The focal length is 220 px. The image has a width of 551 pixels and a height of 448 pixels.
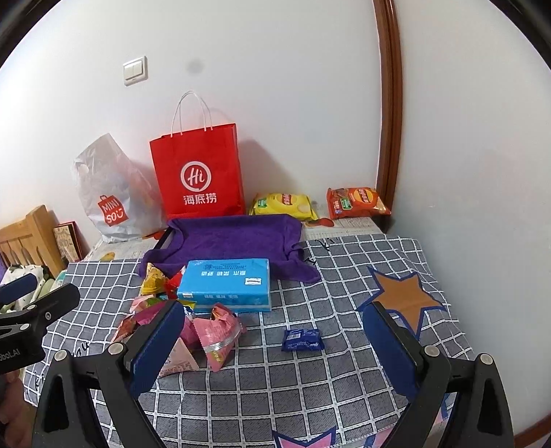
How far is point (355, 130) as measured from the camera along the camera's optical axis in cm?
64.2

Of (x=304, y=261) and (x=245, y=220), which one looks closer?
(x=304, y=261)

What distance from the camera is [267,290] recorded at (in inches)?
13.28

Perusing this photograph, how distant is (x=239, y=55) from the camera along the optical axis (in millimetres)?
508

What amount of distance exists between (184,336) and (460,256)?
1.894 ft

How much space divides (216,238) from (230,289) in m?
0.244

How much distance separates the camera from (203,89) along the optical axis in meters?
0.549

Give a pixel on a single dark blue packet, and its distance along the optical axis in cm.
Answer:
[302,339], 28.7 cm

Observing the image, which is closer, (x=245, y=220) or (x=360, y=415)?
(x=360, y=415)

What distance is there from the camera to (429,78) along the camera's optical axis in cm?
39.0

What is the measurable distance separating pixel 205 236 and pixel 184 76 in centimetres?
48.4

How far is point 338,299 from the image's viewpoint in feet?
1.230

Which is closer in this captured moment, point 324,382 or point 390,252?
point 324,382

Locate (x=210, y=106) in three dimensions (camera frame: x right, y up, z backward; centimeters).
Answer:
(-19.0, 35.0, -57.7)

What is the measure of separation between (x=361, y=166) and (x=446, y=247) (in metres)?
0.387

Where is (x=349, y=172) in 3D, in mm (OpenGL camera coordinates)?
(247, 174, -707)

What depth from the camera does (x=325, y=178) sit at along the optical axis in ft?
2.337

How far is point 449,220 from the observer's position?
1.389 feet
